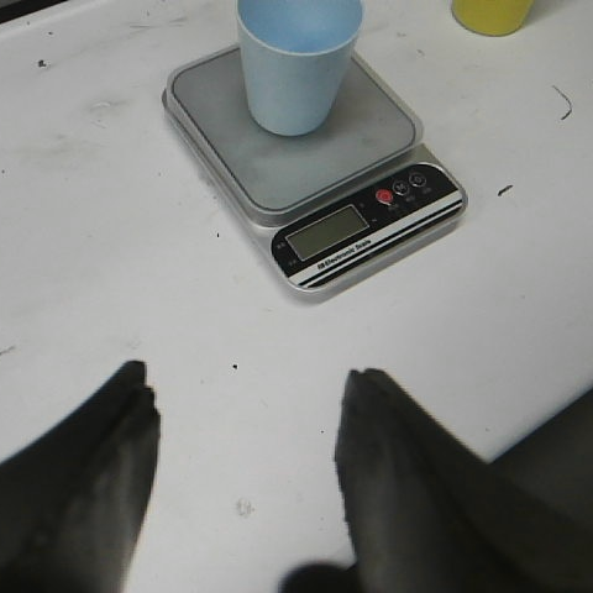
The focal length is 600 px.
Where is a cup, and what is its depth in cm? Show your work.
Location: (295, 67)
Edges: (242, 67), (347, 67)
Apparent size = 347 - 242 = 105 px
Real size ~ 6.5 cm
Distance = focal length * real size / apparent size = 600 * 6.5 / 105 = 37.1 cm
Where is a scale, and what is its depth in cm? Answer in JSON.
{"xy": [336, 200], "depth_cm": 41.1}
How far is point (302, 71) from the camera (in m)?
0.35
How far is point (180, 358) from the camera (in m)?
0.38
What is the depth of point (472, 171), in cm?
45.5
